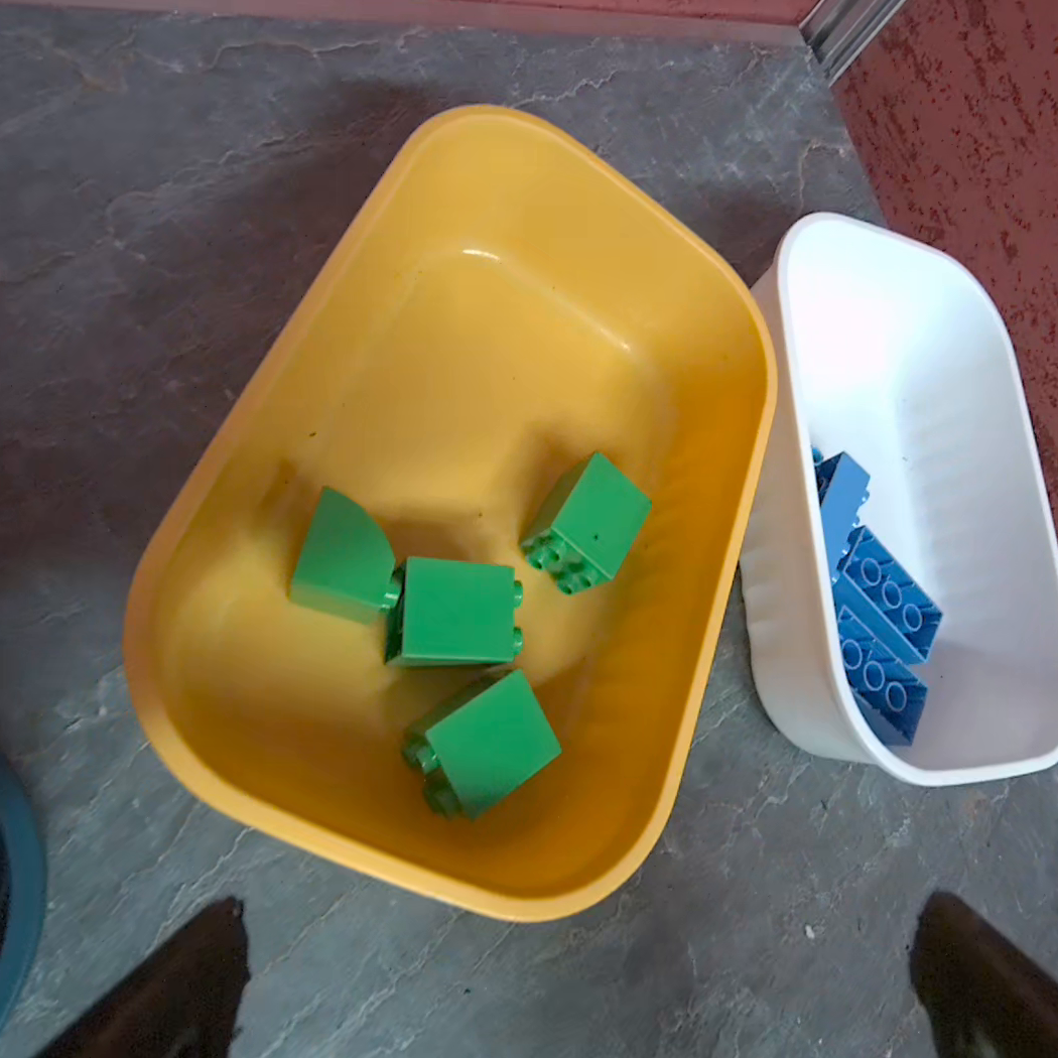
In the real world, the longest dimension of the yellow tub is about 0.245m.
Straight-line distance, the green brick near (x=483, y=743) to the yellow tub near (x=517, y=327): 0.171m.
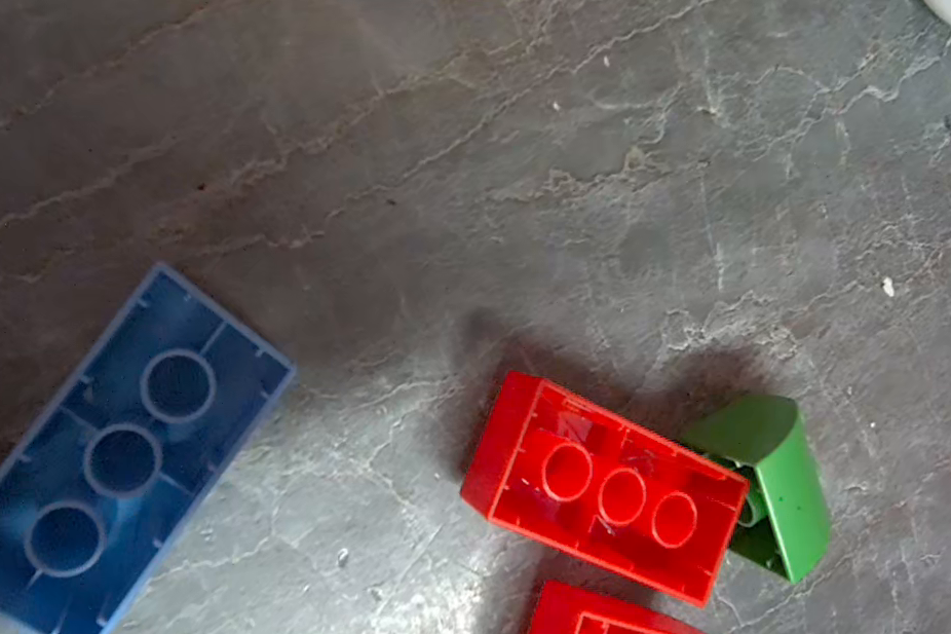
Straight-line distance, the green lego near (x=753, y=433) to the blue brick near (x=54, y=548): 0.159m.
